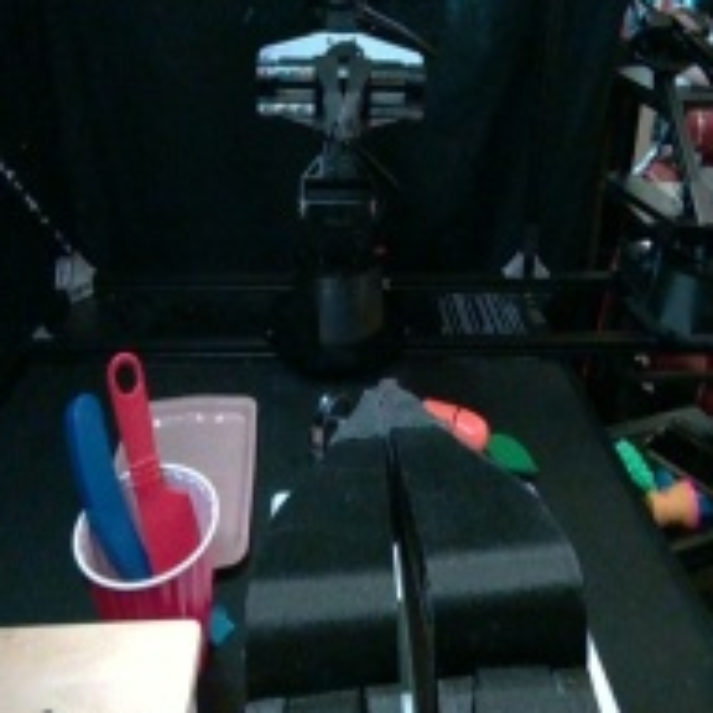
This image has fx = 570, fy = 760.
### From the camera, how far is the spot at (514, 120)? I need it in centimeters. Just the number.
74.9

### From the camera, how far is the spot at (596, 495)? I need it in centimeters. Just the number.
50.4

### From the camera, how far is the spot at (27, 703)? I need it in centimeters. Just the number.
26.9

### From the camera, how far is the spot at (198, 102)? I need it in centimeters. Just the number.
77.4

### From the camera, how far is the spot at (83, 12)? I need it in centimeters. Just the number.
74.1

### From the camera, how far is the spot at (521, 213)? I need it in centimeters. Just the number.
77.6

